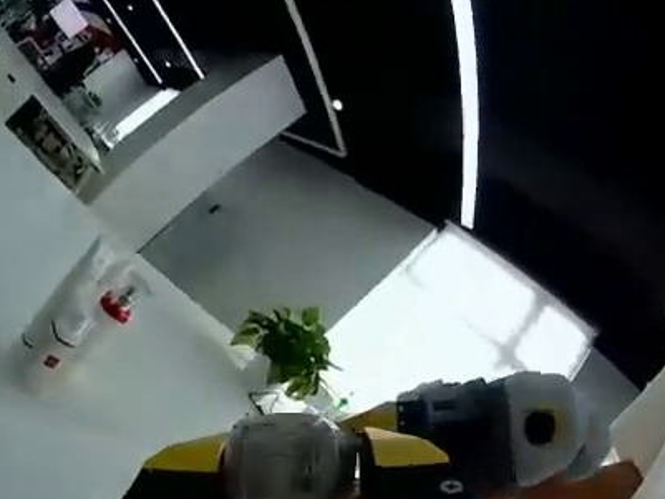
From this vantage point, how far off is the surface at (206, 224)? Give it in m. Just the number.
3.58
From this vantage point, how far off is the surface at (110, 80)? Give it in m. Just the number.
4.36
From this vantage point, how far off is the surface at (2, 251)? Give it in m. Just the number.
0.34
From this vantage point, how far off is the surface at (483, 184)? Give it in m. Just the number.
2.66
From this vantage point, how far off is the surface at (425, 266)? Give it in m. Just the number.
2.96
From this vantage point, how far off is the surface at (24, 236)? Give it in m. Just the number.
0.44
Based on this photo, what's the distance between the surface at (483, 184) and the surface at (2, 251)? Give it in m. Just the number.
2.93
